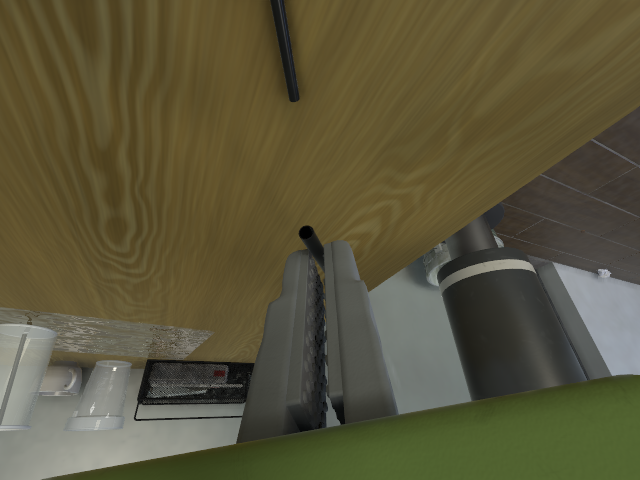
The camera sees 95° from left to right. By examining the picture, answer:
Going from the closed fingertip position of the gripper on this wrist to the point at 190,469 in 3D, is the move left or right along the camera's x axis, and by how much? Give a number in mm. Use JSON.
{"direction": "left", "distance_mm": 21}

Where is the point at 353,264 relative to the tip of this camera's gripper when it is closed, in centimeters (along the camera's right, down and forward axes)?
(1.1, 0.5, -3.8)

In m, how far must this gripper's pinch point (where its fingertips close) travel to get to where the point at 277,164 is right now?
0.083

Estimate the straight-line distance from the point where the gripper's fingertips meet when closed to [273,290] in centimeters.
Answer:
24.9

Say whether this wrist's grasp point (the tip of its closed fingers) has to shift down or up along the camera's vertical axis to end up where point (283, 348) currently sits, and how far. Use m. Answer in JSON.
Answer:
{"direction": "down", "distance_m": 0.025}

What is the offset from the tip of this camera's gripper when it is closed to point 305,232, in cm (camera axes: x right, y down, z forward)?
(-0.7, -0.7, -3.4)

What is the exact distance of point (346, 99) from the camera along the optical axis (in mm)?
164

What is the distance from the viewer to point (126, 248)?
0.922 ft

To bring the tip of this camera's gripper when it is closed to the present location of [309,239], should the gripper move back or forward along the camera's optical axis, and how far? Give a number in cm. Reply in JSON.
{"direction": "back", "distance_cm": 4.0}

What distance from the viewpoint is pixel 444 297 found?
1.263 ft

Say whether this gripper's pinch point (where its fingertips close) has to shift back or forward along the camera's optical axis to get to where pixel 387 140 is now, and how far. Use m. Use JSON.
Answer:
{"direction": "forward", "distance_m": 0.042}

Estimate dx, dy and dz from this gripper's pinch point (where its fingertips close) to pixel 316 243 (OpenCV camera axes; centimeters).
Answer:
(-0.3, -0.2, -3.4)

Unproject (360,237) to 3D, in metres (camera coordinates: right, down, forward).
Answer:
(0.039, -0.002, 0.283)

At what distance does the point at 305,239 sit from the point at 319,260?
0.023 m

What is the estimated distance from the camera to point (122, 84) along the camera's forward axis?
0.151 metres

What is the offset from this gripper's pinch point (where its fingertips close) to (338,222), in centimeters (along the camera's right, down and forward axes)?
(1.5, -1.9, 11.5)

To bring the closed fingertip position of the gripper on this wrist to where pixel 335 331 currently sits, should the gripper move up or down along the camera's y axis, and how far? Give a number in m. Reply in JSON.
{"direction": "down", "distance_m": 0.021}

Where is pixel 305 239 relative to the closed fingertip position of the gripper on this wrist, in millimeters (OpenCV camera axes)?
(-7, -4, -40)
